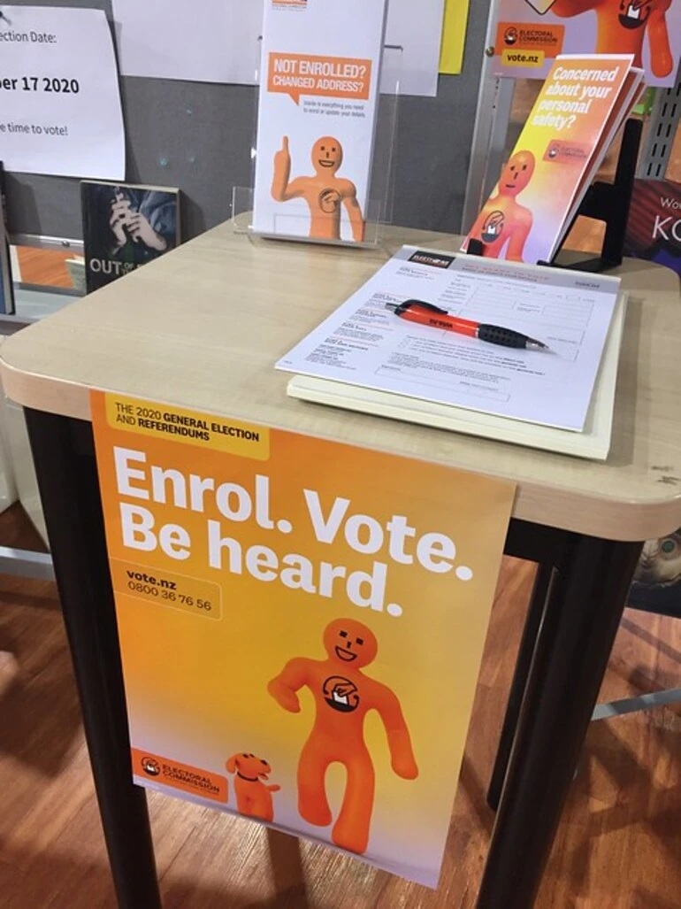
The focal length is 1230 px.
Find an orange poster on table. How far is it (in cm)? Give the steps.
Position in the image: (299, 625)
Endpoints: (121, 396), (437, 879)
Apparent size = sqrt((437 - 121)^2 + (879 - 396)^2) = 577 px
Real size ≈ 40.5 cm
Depth = focal length * real size / apparent size = 1230 * 40.5 / 577 = 86.3 cm
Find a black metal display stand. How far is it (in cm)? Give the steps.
Position in the image: (604, 208)
Endpoints: (560, 266), (642, 123)
Apparent size = sqrt((642 - 560)^2 + (266 - 123)^2) = 165 px
Real size ≈ 14.8 cm
Depth = focal length * real size / apparent size = 1230 * 14.8 / 165 = 110.3 cm
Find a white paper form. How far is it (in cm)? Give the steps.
Position in the image: (470, 358)
Endpoints: (281, 358), (603, 339)
Apparent size = sqrt((603 - 281)^2 + (358 - 339)^2) = 323 px
Real size ≈ 23.0 cm
Depth = focal length * real size / apparent size = 1230 * 23.0 / 323 = 87.6 cm
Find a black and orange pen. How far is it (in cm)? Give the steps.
Position in the image: (463, 326)
Endpoints: (386, 304), (548, 349)
Apparent size = sqrt((548 - 386)^2 + (349 - 304)^2) = 168 px
Real size ≈ 12.2 cm
Depth = focal length * real size / apparent size = 1230 * 12.2 / 168 = 89.3 cm
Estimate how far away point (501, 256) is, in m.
1.081
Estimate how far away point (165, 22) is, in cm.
121.2
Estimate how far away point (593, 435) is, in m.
0.769
